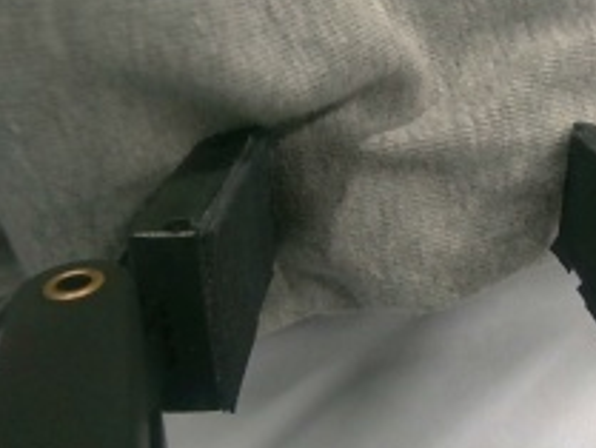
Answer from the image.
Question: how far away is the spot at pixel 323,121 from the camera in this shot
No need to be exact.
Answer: The camera's distance to the spot at pixel 323,121 comes out to 102 mm.

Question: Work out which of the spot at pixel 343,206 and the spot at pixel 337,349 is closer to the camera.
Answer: In the depth comparison of the spot at pixel 343,206 and the spot at pixel 337,349, the closer one is the spot at pixel 343,206.

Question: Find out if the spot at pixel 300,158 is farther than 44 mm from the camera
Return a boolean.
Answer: True

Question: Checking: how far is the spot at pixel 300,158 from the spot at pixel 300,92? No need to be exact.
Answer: As the crow flies, the spot at pixel 300,158 to the spot at pixel 300,92 is 13 mm.

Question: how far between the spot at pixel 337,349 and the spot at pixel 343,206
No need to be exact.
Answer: The straight-line distance between the spot at pixel 337,349 and the spot at pixel 343,206 is 39 mm.

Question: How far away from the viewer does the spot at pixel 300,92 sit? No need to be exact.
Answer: By my estimate, the spot at pixel 300,92 is 95 mm from the camera.

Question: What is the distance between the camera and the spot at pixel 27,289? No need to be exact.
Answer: Measured from the camera, the spot at pixel 27,289 is 77 mm away.

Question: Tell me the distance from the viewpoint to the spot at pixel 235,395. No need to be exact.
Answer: From the lens, the spot at pixel 235,395 is about 88 mm away.

